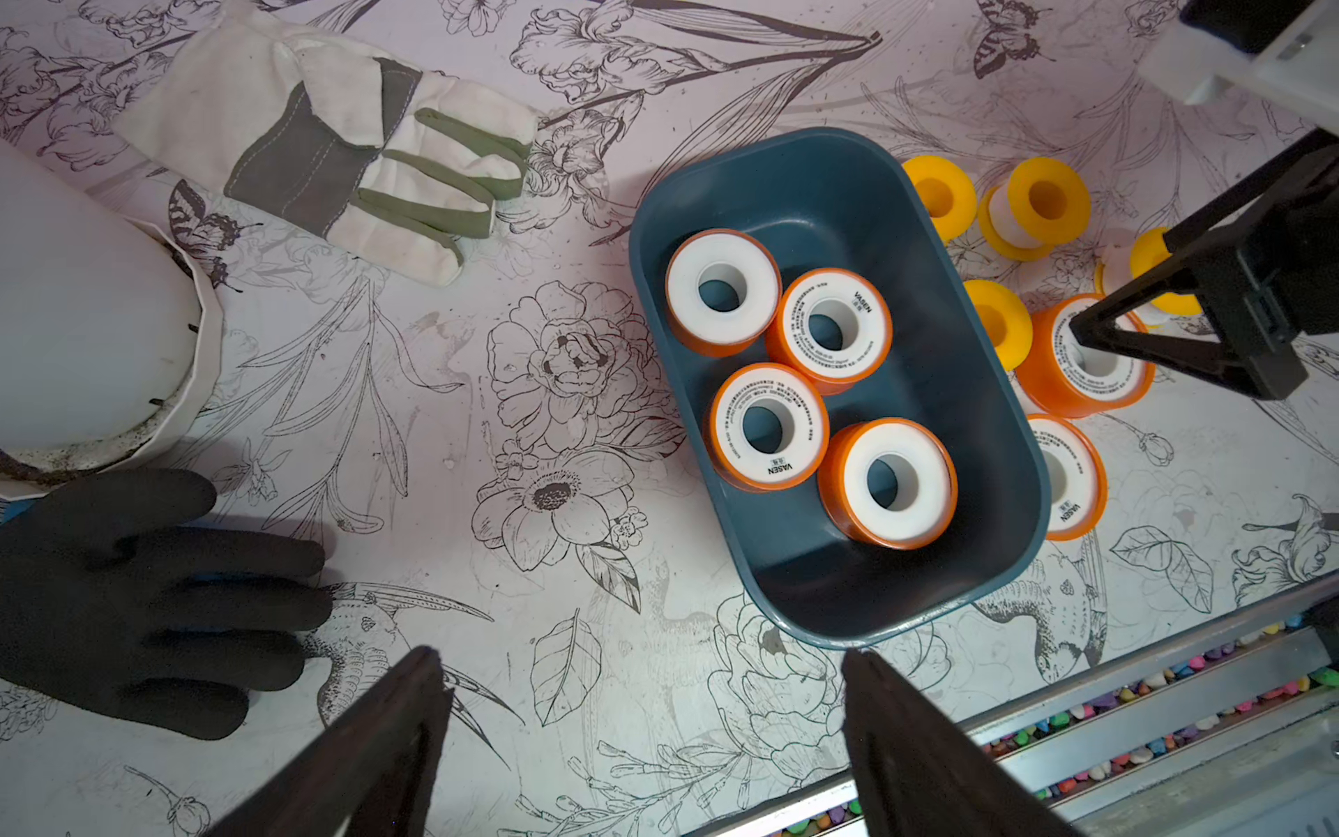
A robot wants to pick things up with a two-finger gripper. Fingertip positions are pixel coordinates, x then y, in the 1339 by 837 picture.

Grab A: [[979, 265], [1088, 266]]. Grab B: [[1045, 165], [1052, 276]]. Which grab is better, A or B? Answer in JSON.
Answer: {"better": "B", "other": "slips"}

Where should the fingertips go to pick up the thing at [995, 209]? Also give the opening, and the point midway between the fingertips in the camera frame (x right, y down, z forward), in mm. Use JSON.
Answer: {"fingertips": [[988, 172], [1065, 263]], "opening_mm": 79, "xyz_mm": [266, -127, 329]}

